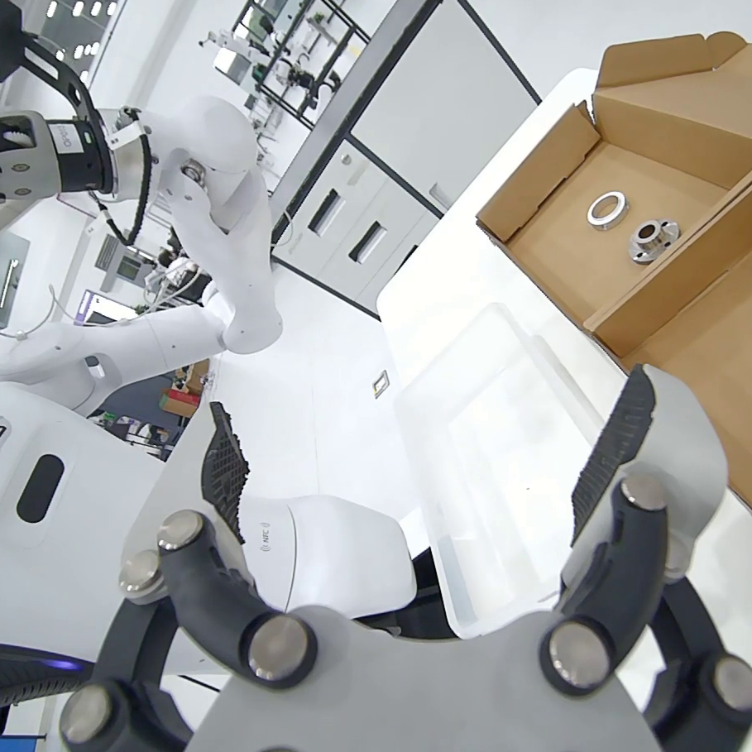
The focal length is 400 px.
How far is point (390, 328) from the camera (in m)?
0.867
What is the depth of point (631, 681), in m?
0.308
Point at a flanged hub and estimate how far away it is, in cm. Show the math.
Pixel: (649, 239)
Opposite edges: (631, 257), (671, 221)
Apparent size = sqrt((671 - 631)**2 + (257 - 221)**2) = 54 px
Real size ~ 5.7 cm
Depth = focal length * real size / apparent size = 400 * 5.7 / 54 = 42.2 cm
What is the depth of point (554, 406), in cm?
46.3
